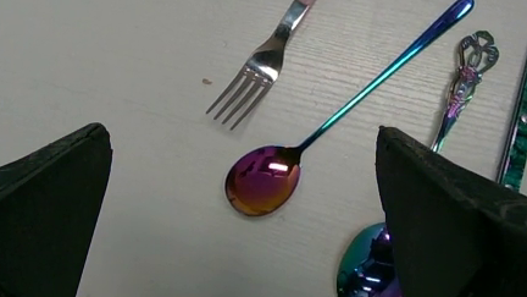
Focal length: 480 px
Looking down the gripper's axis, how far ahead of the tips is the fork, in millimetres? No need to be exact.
128 mm

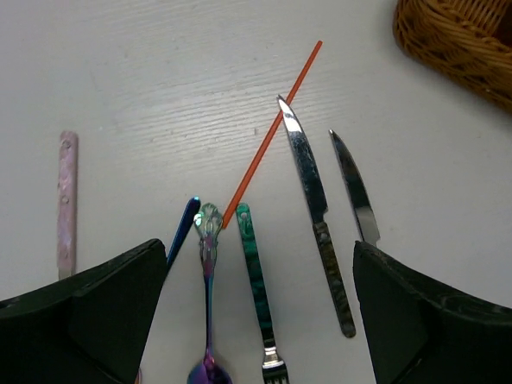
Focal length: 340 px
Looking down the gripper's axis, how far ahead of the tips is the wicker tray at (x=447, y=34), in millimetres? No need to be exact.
189 mm

